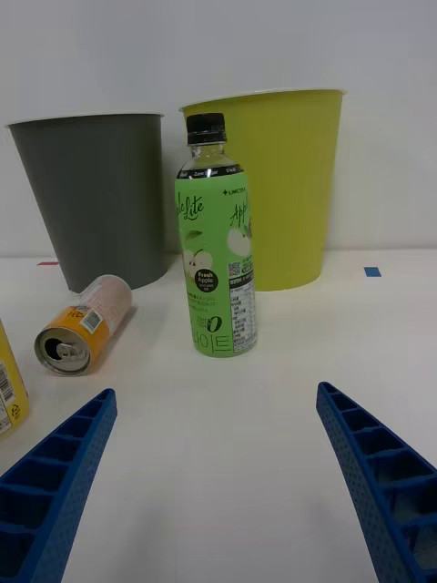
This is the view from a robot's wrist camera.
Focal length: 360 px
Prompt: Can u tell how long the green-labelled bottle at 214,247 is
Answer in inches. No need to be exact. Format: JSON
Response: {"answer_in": 8}

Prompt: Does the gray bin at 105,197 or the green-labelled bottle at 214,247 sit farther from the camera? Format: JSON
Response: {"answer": "gray bin"}

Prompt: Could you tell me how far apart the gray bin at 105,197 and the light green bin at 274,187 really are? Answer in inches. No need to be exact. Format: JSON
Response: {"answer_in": 8}

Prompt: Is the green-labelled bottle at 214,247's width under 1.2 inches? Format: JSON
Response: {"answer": false}

